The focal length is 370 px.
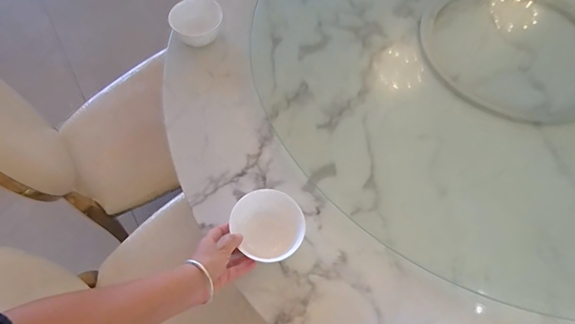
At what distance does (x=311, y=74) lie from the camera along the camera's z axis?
77.2cm

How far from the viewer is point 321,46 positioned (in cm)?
80.9

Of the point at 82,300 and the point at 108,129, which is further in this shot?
the point at 108,129

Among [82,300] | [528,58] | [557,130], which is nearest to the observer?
[82,300]

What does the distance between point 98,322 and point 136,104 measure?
79.1 cm

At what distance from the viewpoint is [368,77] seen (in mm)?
772

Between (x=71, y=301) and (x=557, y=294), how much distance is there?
0.668m

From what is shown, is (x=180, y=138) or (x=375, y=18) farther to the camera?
(x=375, y=18)

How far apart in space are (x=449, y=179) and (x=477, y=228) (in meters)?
0.088

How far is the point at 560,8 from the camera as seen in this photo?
87.4 centimetres

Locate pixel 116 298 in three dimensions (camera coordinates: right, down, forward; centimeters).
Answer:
(-17.6, 14.1, 37.2)

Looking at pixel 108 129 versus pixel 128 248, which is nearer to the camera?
pixel 128 248

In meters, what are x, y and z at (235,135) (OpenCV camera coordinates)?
(-0.099, -0.050, 0.686)

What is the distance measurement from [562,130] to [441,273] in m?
0.367

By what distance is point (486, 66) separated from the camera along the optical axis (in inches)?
30.85

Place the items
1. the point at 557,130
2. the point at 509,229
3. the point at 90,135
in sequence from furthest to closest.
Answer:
the point at 90,135
the point at 557,130
the point at 509,229

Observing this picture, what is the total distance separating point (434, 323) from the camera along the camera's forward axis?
1.898 feet

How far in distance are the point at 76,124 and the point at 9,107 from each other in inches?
6.64

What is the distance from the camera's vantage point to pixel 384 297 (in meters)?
0.592

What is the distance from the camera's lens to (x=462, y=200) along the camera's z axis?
2.172 feet

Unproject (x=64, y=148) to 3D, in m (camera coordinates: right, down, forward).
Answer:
(-0.622, -0.038, 0.971)

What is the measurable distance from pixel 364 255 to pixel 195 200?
29.3 cm

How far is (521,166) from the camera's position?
27.57 inches
